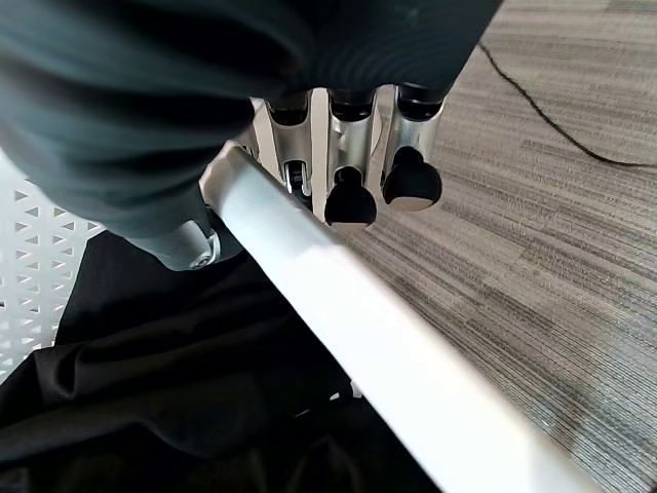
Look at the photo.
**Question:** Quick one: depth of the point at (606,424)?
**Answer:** About 44.5 centimetres

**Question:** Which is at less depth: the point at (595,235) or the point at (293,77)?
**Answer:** The point at (293,77)

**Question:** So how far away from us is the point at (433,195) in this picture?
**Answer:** About 13.1 centimetres

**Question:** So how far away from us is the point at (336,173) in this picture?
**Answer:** About 13.5 centimetres

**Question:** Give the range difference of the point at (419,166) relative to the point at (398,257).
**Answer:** About -58.9 centimetres

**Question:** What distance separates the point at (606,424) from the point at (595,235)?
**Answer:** About 28.6 centimetres

